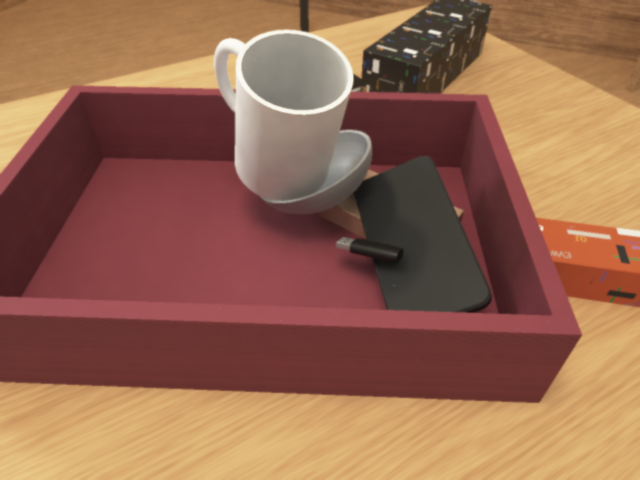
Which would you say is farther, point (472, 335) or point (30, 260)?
point (30, 260)

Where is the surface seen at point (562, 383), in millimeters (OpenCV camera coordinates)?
(160, 95, 333)

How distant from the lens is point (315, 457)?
11.72 inches

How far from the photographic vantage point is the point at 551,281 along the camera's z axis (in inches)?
11.70

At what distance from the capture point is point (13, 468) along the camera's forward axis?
293mm

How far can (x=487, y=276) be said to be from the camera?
1.298 feet

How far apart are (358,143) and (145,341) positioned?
0.781 feet

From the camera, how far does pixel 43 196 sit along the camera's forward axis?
0.404 metres

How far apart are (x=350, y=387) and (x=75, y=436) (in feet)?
0.558

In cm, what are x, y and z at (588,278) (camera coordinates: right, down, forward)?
(19.5, 2.8, 36.8)

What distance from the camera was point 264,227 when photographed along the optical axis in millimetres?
435

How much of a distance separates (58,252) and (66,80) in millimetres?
2608

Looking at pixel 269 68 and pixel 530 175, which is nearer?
pixel 269 68

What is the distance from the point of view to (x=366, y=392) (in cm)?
32.2

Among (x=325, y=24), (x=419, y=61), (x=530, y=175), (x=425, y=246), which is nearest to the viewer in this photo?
(x=425, y=246)

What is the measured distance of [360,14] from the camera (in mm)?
3232

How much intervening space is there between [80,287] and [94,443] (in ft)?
0.422
